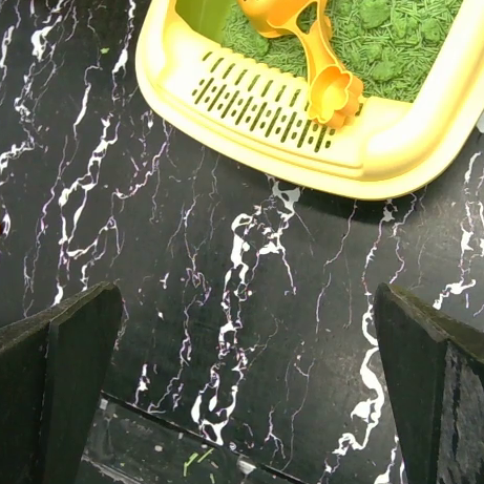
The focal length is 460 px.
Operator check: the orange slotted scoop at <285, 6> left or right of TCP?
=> Right
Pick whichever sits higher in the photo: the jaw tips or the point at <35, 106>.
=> The point at <35, 106>
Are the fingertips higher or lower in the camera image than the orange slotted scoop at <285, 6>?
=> Lower
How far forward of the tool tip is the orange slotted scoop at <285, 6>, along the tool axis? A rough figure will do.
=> Around 12 inches
